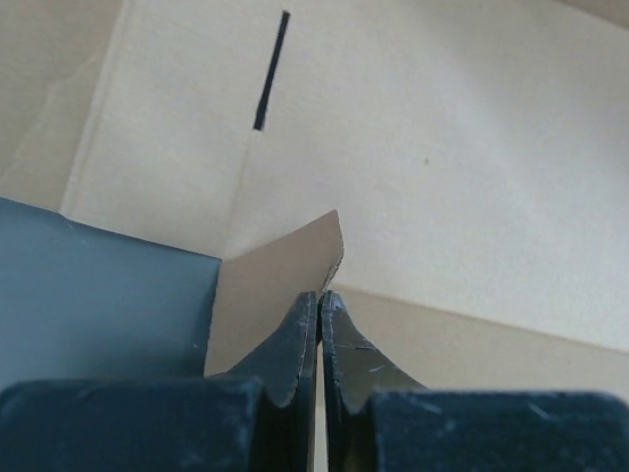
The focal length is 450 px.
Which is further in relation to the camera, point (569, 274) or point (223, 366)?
point (569, 274)

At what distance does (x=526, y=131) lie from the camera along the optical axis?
27.6 cm

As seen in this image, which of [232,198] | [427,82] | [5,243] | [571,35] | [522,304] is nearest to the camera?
[5,243]

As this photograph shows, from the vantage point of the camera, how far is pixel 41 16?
0.194 meters

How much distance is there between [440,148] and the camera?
0.818ft

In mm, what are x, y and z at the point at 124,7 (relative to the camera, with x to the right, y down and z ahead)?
(-89, -106, 208)

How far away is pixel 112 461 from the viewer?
1.20 inches

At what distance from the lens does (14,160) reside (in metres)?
0.175

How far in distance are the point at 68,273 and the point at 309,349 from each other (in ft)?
0.397

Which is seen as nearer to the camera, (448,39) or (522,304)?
(522,304)

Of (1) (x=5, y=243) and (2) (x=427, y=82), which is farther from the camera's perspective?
(2) (x=427, y=82)

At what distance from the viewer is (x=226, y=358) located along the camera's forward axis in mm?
176

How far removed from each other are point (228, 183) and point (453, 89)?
0.495 ft

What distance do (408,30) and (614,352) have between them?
223 mm

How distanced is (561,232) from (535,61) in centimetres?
11.9

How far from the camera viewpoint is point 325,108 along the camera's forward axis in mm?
231

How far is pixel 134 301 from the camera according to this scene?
0.578 ft

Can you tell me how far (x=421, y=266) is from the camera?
224 millimetres

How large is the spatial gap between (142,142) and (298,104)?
7.8 centimetres

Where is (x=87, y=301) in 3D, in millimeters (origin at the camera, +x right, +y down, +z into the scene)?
(-88, 26, 171)

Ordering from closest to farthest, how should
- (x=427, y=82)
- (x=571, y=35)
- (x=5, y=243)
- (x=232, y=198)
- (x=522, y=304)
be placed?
(x=5, y=243) < (x=232, y=198) < (x=522, y=304) < (x=427, y=82) < (x=571, y=35)

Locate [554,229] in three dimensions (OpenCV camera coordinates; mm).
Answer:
(143, -4, 262)
